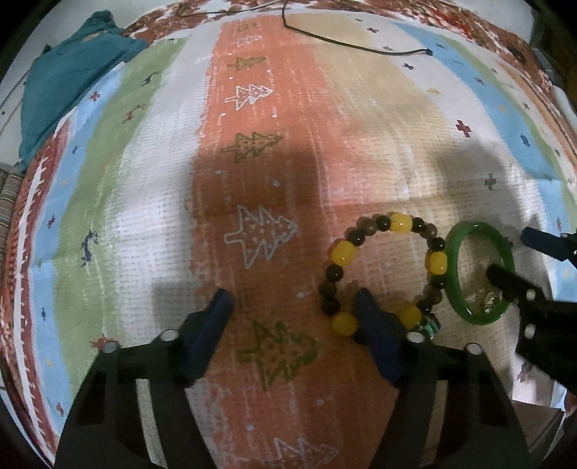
How far into the scene is point 272,69, counting from the camera? Measure in cm.
17.3 centimeters
does point 367,285 sit further than 20 centimeters away from the lens
Write 1 for yes and 0 for no.
0
Taking depth into account, what's the distance between point 272,69 and point 240,77? Measure in cm.
3.3 centimeters
Estimate how far from the lens point 293,285 is. Measure in cm.
11.4 centimeters
